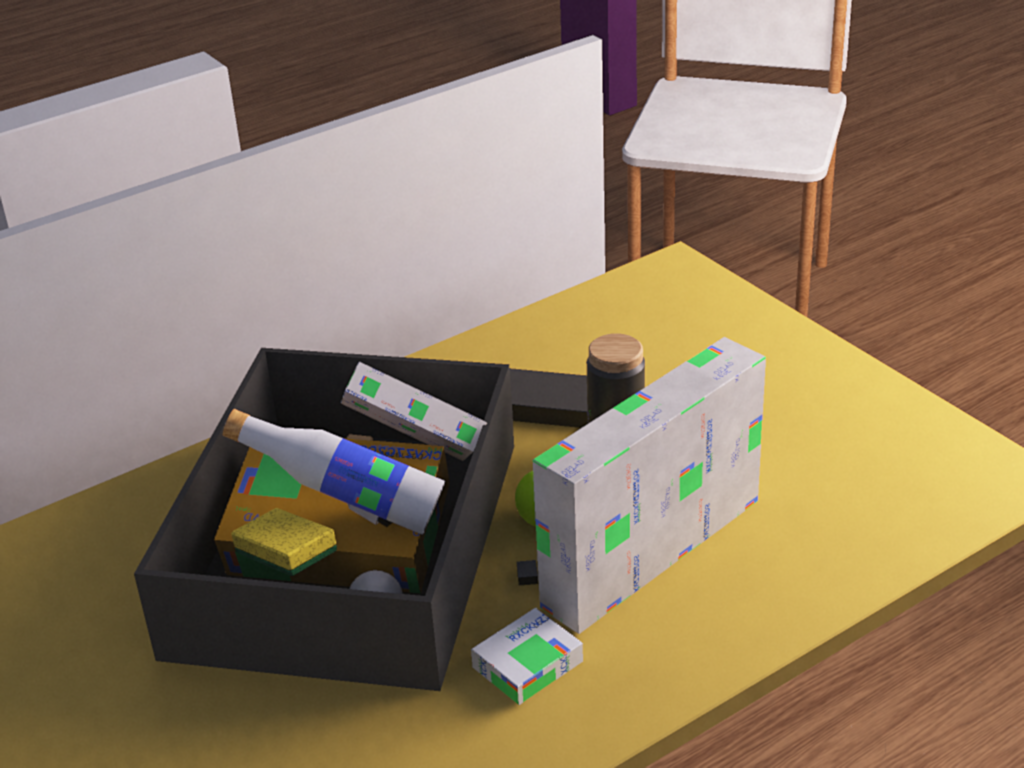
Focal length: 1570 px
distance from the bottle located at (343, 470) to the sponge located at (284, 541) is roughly 9 centimeters
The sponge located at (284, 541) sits 158 centimeters from the camera.
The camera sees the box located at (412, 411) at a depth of 170 centimeters.
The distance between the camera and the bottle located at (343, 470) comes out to 160 centimeters.
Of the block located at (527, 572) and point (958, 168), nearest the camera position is the block located at (527, 572).
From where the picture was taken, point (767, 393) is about 194 centimeters away.
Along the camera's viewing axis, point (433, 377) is 183 centimeters out.
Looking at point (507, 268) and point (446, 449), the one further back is point (507, 268).
